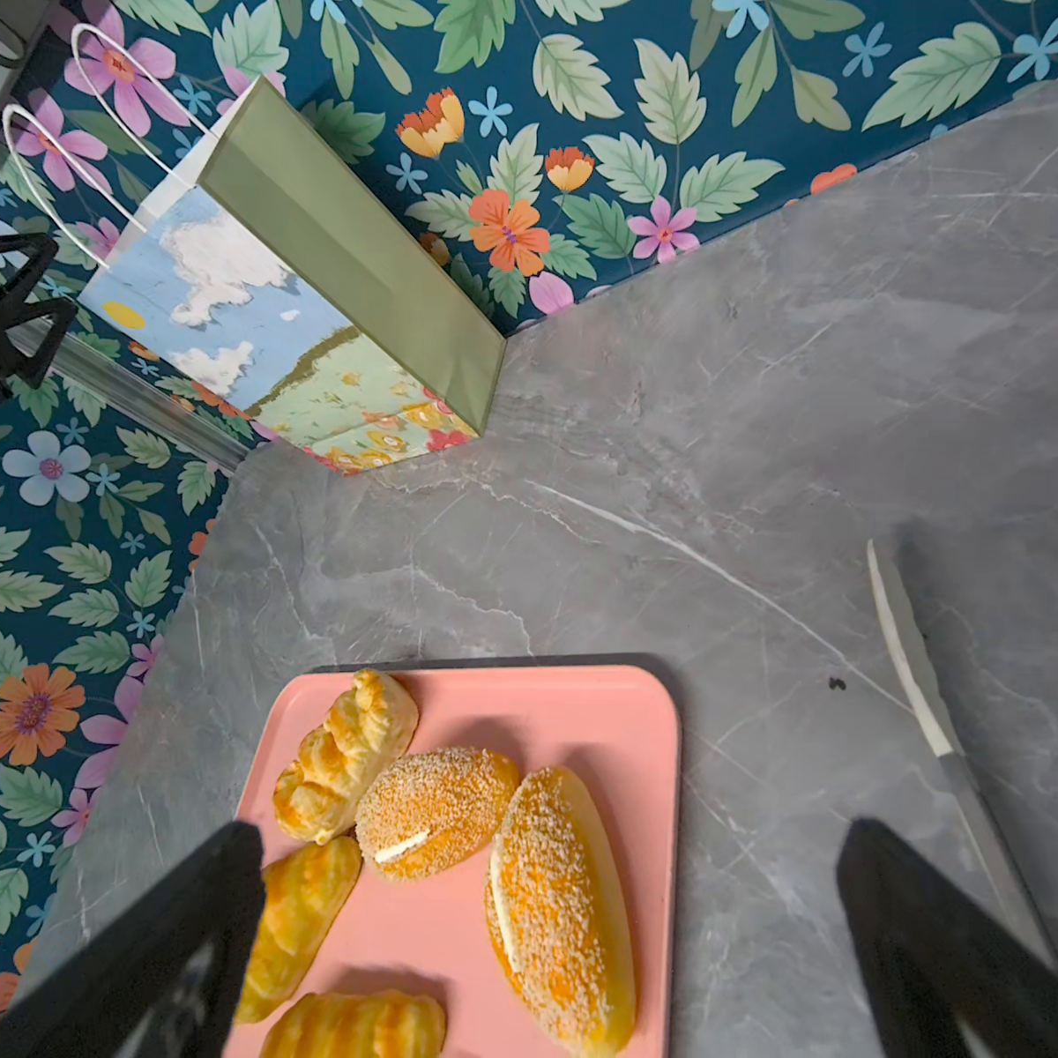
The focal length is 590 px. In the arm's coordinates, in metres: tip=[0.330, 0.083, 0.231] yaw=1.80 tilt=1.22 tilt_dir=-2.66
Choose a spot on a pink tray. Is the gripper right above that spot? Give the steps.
Pink tray: pixel (588, 718)
Spot straight below the gripper: (863, 944)
Gap right in the picture: about -0.114 m
Gap up in the picture: about 0.109 m
Picture right, in the arm's axes = (cos(yaw), sin(yaw)) = (cos(1.80), sin(1.80)) = (-0.227, 0.974)
Picture up, in the arm's axes = (-sin(yaw), cos(yaw)) = (-0.974, -0.227)
Move = gap right * picture right + gap up * picture up = -0.114 * (-0.227, 0.974) + 0.109 * (-0.974, -0.227) = (-0.080, -0.136) m
Target = tip + move = (0.330, 0.083) + (-0.080, -0.136) = (0.250, -0.053) m
Distance to move = sqrt((-0.080)^2 + (-0.136)^2) = 0.158 m
Lined up (within 0.02 m)? 0.158 >= 0.02, so no
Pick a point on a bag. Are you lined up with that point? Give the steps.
Bag: pixel (264, 277)
Spot straight below the gripper: (863, 944)
Gap right in the picture: about -0.235 m
Gap up in the picture: about 0.368 m
Picture right, in the arm's axes = (cos(yaw), sin(yaw)) = (cos(1.80), sin(1.80)) = (-0.227, 0.974)
Picture up, in the arm's axes = (-sin(yaw), cos(yaw)) = (-0.974, -0.227)
Move = gap right * picture right + gap up * picture up = -0.235 * (-0.227, 0.974) + 0.368 * (-0.974, -0.227) = (-0.305, -0.312) m
Target = tip + move = (0.330, 0.083) + (-0.305, -0.312) = (0.025, -0.229) m
Distance to move = sqrt((-0.305)^2 + (-0.312)^2) = 0.436 m
Lined up (within 0.02 m)? 0.436 >= 0.02, so no
